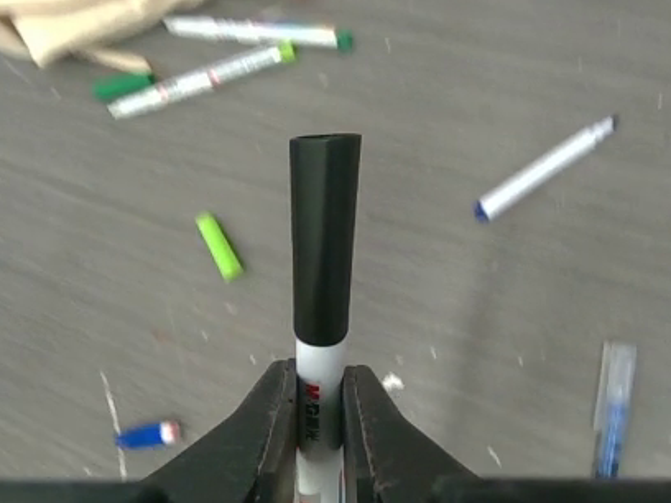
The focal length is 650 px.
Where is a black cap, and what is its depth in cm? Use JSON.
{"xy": [326, 161], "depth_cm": 11.0}
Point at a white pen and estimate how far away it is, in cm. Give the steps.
Location: (581, 143)
Edge pixels: (475, 216), (617, 118)
Size in pixels = √((617 − 475)² + (216 − 118)²) = 173 px
Actual size ≈ 8.8 cm
Depth = focal length × actual size ÷ size in pixels = 650 × 8.8 ÷ 173 = 33.1 cm
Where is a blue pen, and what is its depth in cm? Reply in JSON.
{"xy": [619, 357], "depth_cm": 31.6}
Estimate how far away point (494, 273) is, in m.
0.343
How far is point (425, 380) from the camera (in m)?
0.345
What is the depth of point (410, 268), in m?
0.356
